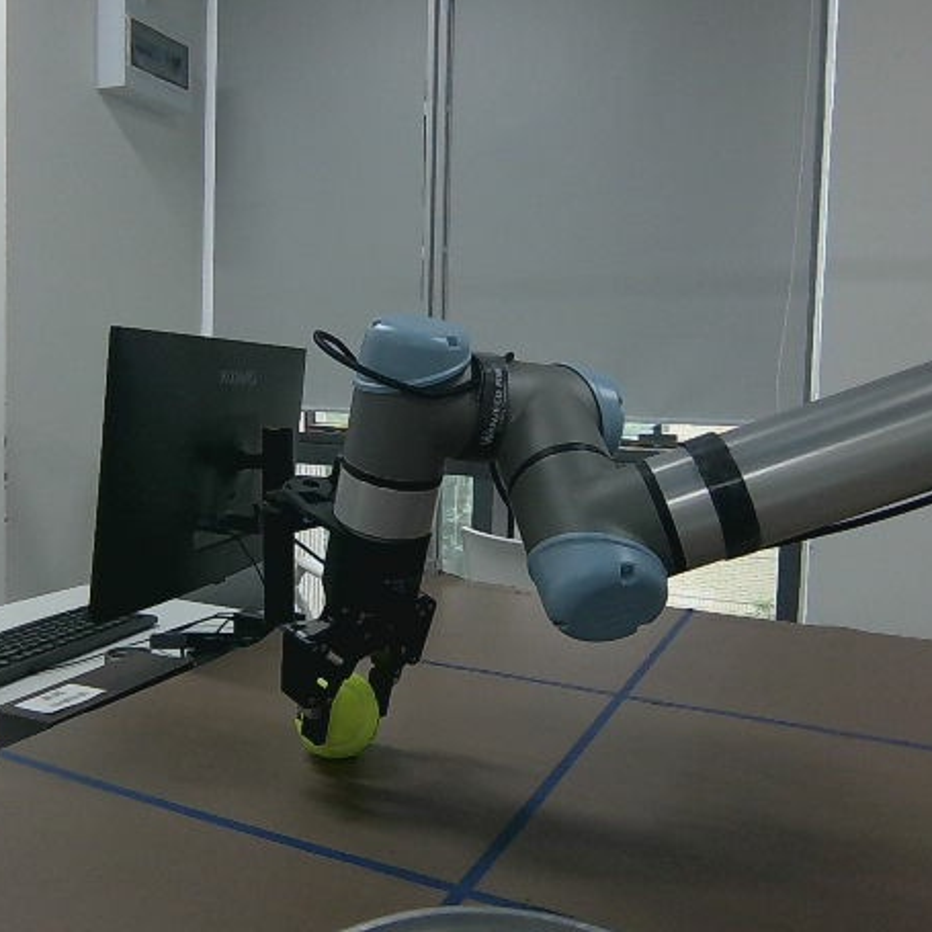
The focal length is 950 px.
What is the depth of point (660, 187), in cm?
234.7
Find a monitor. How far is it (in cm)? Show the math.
Pixel: (195, 404)
Endpoints: (187, 597), (208, 336)
Span in pixels = √((208 − 187)² + (597 − 336)²) = 262 px
Physical span ≈ 31.7 cm
Depth = focal length × physical span ÷ span in pixels = 950 × 31.7 ÷ 262 = 114.9 cm
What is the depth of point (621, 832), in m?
0.640
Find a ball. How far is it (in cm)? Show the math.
Pixel: (353, 715)
Endpoints: (308, 751), (375, 697)
Span in pixels = √((375 − 308)² + (751 − 697)²) = 86 px
Physical span ≈ 6.5 cm
Depth = focal length × physical span ÷ span in pixels = 950 × 6.5 ÷ 86 = 71.8 cm
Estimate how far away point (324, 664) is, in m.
0.680
